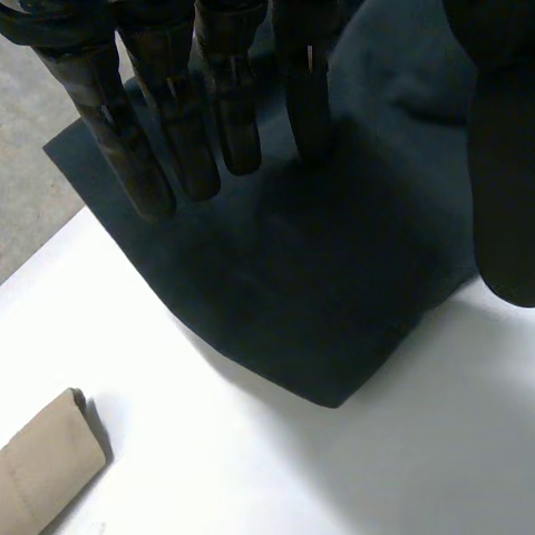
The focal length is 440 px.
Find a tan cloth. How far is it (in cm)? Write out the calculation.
Position in the image: (18, 493)
Endpoints: (1, 450), (60, 511)
Size in pixels = √((60 − 1)² + (511 − 450)²) = 85 px
Real size ≈ 3.7 cm
Depth = focal length × real size / size in pixels = 440 × 3.7 / 85 = 19.2 cm
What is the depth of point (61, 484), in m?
0.186
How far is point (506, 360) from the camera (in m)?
0.145
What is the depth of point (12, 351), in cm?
38.6
